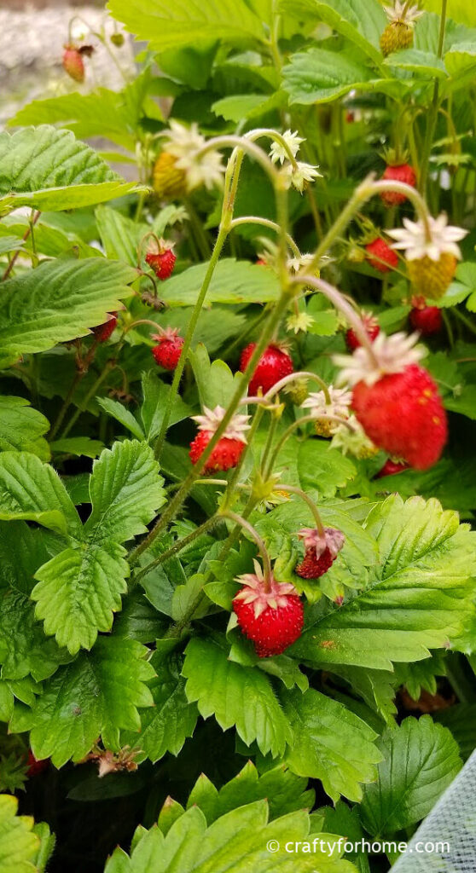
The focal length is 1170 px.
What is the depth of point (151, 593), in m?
0.249
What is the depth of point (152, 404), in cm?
28.2
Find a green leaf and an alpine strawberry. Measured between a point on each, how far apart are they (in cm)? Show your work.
Green leaf: pixel (90, 701), depth ≈ 23.9 cm
Alpine strawberry: pixel (268, 613), depth ≈ 22.8 cm
Difference in the image plane ≈ 4.1 cm
Depth difference = 23.9 - 22.8 = 1.1 cm
Total distance = sqrt(difference in the image plane^2 + depth difference^2) = sqrt(4.1^2 + 1.1^2) = 4.2 cm
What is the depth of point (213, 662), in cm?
24.2
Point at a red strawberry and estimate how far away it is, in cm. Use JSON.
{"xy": [403, 415], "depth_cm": 16.8}
